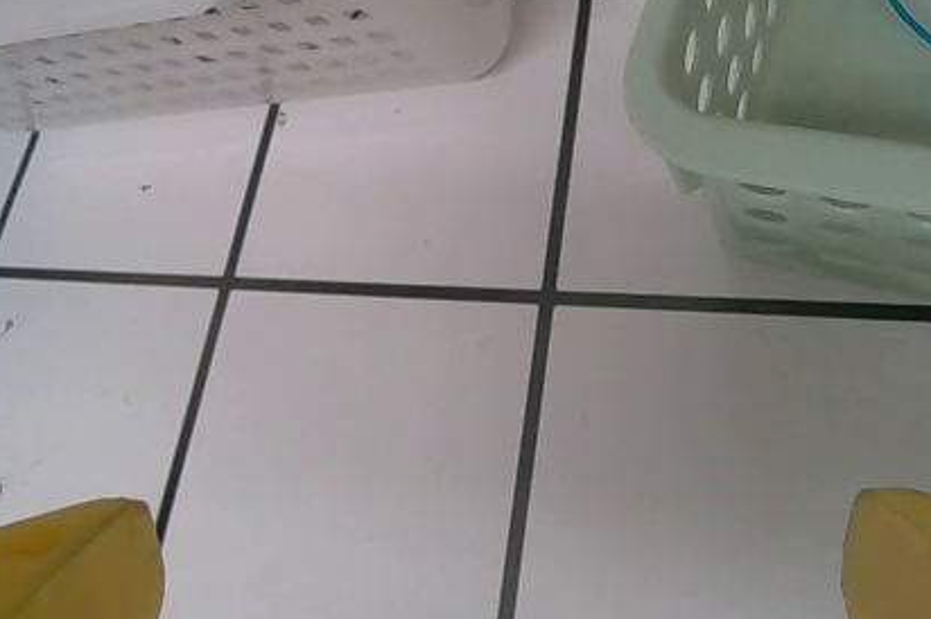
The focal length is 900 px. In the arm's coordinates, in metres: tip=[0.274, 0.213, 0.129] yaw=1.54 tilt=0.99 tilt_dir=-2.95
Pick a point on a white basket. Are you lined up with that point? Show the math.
White basket: at (211, 35)
Spot straight below the gripper: (677, 616)
Gap right in the image ≈ -0.088 m
Gap up in the image ≈ 0.129 m
Image right, in the arm's axes = (cos(yaw), sin(yaw)) = (cos(1.54), sin(1.54)) = (0.031, 1.000)
Image up, in the arm's axes = (-sin(yaw), cos(yaw)) = (-1.000, 0.031)
Move = gap right · image right + gap up · image up = -0.088 · (0.031, 1.000) + 0.129 · (-1.000, 0.031) = (-0.132, -0.084) m
New position = tip + move = (0.274, 0.213) + (-0.132, -0.084) = (0.142, 0.129) m
Length of the move = √((-0.132)² + (-0.084)²) = 0.156 m
Lined up (within 0.02 m)? 0.156 ≥ 0.02, so no
